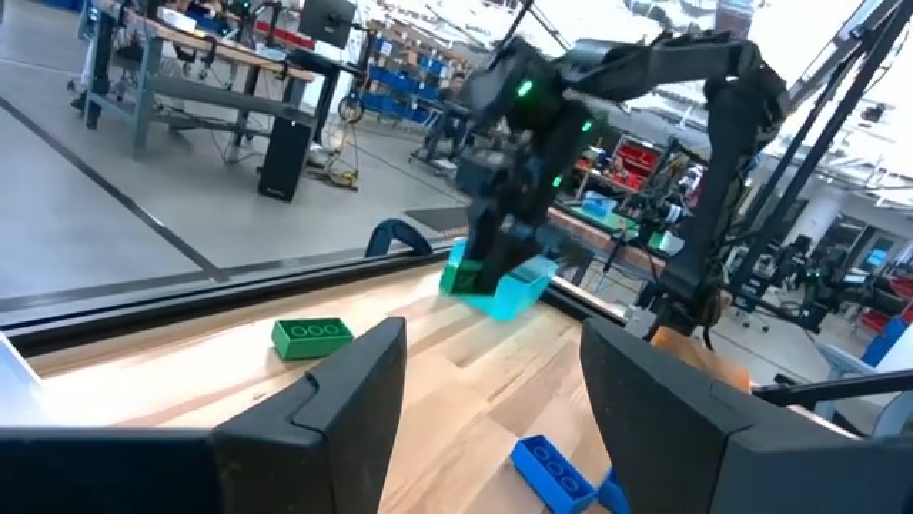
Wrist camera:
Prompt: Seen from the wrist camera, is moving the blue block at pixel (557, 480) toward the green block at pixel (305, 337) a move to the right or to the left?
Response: left

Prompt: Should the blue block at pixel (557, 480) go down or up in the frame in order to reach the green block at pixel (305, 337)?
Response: up

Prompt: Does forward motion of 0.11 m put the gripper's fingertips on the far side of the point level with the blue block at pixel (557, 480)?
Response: no

